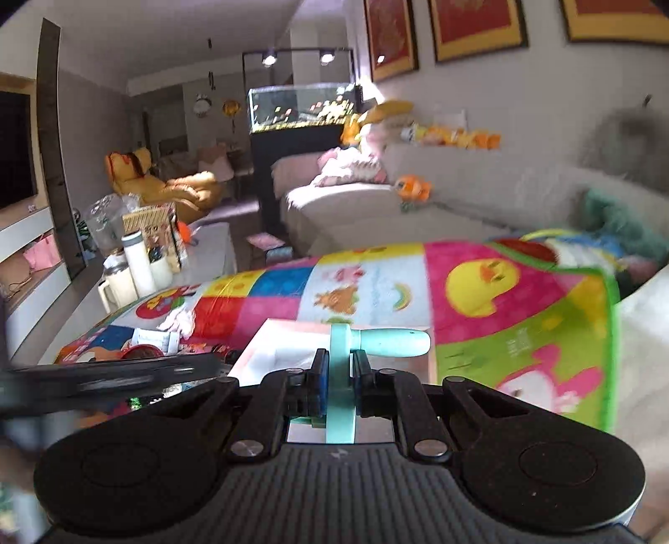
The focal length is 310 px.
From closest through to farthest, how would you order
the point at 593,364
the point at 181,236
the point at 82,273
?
1. the point at 593,364
2. the point at 181,236
3. the point at 82,273

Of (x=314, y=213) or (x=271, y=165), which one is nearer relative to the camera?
(x=314, y=213)

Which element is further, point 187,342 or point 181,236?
point 181,236

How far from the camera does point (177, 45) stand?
120.73 inches

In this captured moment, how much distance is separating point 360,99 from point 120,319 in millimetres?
2492

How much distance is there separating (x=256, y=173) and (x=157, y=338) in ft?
6.916

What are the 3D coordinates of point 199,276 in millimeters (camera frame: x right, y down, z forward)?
(-462, -17, 952)

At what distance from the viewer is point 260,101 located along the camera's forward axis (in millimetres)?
2092

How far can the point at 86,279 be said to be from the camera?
2073 millimetres

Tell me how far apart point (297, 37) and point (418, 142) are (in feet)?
8.991

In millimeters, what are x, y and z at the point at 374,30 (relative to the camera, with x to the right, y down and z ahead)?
(277, -1982, 1858)

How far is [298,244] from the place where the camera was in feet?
5.515

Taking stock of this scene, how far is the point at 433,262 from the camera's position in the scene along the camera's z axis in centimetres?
50.2

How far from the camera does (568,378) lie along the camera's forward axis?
0.231 m

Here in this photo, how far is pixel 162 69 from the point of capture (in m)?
3.615

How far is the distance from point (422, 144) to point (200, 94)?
446.9cm

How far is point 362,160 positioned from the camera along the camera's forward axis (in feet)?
6.227

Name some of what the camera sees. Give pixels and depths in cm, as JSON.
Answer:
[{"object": "grey sofa", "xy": [460, 201], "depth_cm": 125.4}, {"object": "pink box", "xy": [267, 347], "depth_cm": 33.2}]
